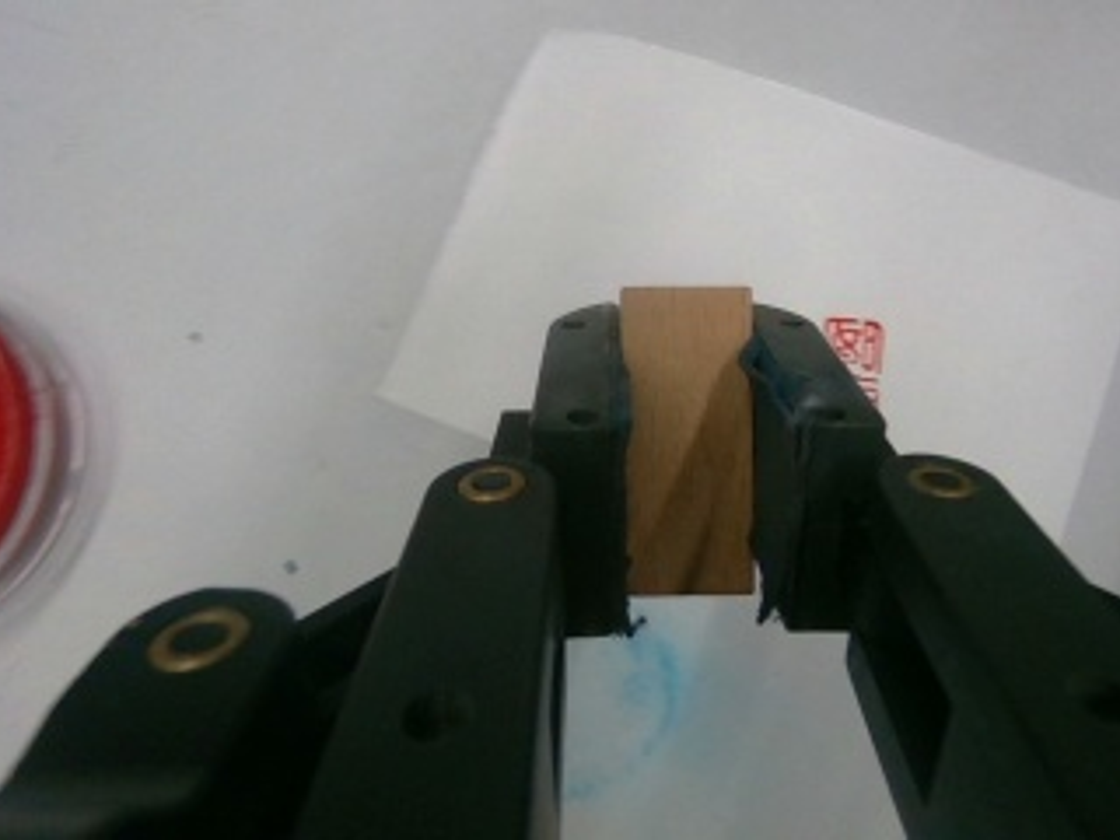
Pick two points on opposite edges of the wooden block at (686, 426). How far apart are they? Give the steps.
Physical size ≈ 4.1 cm
Edges: (686, 288), (686, 593)
Size in pixels = 593 − 288 = 305 px
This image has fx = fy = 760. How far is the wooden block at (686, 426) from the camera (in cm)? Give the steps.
Depth = focal length × physical size / size in pixels = 760 × 4.1 / 305 = 10.2 cm
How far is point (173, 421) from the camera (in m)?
0.170
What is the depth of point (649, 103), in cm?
18.0
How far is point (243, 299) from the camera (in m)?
0.174
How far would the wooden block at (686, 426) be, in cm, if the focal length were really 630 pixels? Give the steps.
Depth = focal length × physical size / size in pixels = 630 × 4.1 / 305 = 8.5 cm
